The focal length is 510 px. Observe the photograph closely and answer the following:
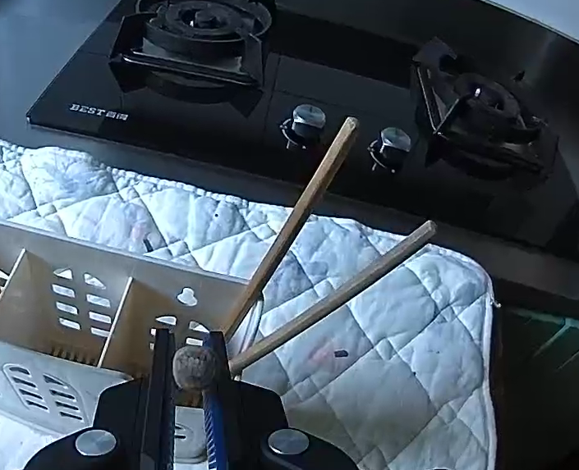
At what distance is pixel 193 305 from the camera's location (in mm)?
261

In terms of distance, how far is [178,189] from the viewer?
1.523 feet

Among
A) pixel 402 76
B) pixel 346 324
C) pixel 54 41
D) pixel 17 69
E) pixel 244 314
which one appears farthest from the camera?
pixel 402 76

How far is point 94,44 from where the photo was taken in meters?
0.630

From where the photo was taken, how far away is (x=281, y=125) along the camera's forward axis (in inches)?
23.83

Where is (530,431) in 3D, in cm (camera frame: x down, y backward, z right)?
(35.1, -80.5, 45.7)

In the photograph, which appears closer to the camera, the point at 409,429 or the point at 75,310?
the point at 75,310

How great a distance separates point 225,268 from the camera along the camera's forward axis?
42.2 centimetres

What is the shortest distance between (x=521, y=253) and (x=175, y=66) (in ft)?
1.609

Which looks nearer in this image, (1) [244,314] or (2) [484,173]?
(1) [244,314]

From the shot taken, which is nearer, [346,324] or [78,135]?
[346,324]

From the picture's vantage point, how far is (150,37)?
2.032 ft

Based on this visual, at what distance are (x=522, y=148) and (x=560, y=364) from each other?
307 mm

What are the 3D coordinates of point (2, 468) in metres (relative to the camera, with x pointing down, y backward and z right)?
(0.160, -0.271, -0.182)

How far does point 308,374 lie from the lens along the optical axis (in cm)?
37.9

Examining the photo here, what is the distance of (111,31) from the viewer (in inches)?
26.00

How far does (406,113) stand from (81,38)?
0.477m

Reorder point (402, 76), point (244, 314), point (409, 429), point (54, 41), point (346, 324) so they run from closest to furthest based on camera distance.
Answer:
point (244, 314), point (409, 429), point (346, 324), point (54, 41), point (402, 76)

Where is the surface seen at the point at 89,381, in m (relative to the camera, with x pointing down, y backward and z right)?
(0.067, -0.209, -0.088)

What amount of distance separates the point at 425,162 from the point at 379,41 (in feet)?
1.017

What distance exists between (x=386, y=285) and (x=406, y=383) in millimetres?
93

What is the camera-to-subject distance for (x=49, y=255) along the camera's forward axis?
24.6 cm

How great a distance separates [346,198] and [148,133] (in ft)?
0.755
